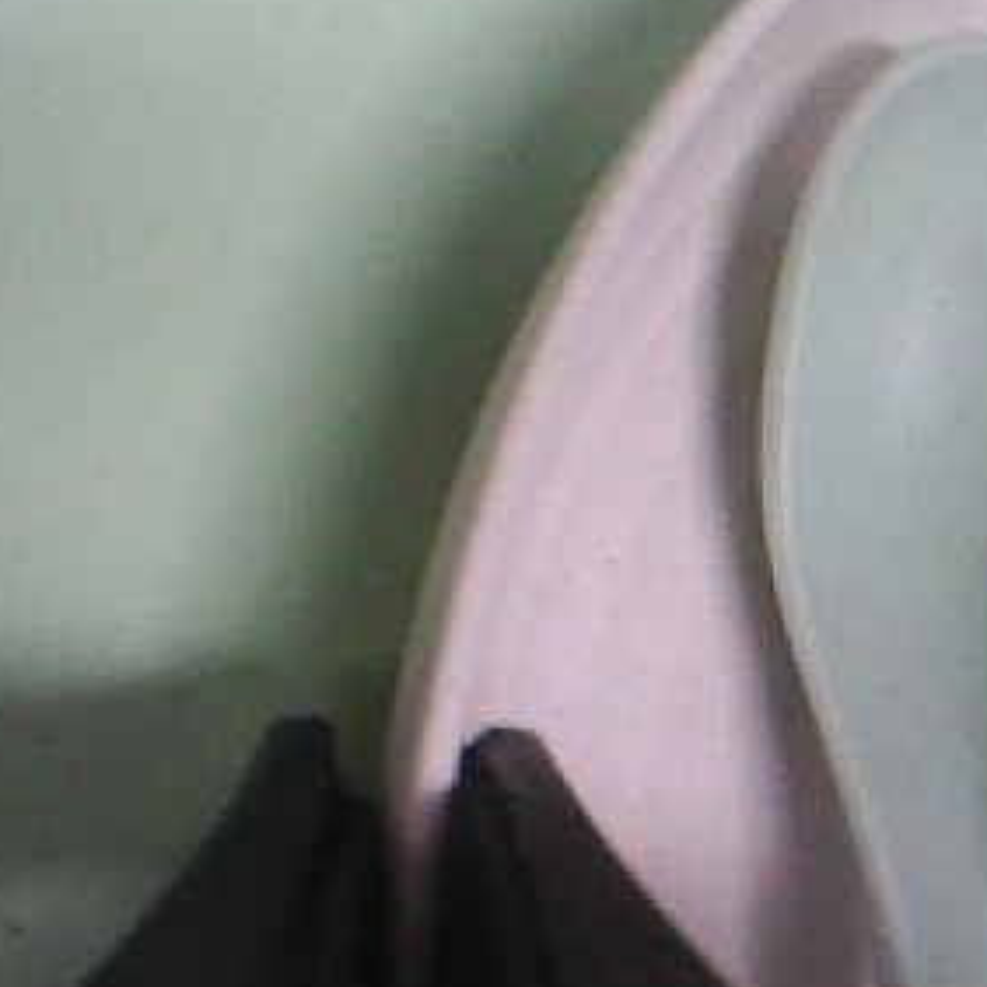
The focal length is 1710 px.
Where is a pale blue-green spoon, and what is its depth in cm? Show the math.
Location: (936, 572)
Edge pixels: (886, 980), (956, 38)
Span in pixels = √((956 − 886)² + (980 − 38)²) = 945 px
Physical span ≈ 8.9 cm
Distance = focal length × physical span / span in pixels = 1710 × 8.9 / 945 = 16.1 cm
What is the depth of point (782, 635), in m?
0.16
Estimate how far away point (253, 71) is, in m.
0.14
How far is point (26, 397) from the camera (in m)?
0.12
